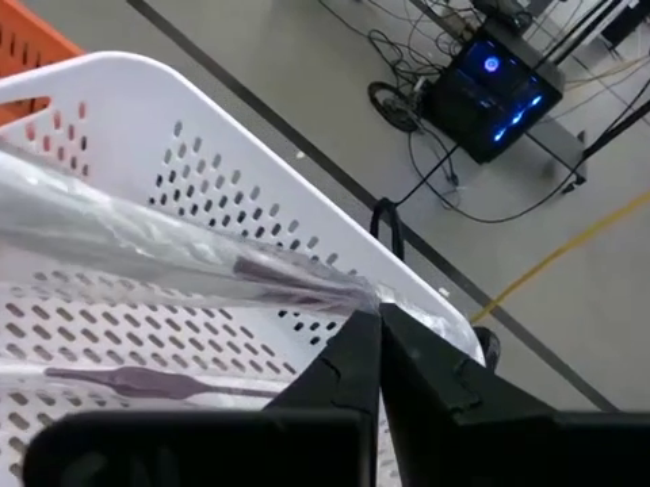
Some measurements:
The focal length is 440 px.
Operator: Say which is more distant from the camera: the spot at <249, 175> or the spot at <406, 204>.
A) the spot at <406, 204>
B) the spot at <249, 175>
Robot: A) the spot at <406, 204>
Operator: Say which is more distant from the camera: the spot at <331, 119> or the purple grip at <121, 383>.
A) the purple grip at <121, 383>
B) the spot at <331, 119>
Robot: B) the spot at <331, 119>
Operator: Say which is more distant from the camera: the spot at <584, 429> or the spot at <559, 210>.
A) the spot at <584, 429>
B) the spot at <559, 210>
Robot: B) the spot at <559, 210>
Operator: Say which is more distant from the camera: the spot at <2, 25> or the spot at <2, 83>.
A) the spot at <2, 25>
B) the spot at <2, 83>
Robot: A) the spot at <2, 25>
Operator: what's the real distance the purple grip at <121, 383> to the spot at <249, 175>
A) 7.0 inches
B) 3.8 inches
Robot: B) 3.8 inches
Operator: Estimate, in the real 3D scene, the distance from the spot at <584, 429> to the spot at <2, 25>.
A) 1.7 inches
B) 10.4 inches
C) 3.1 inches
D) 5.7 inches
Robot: B) 10.4 inches
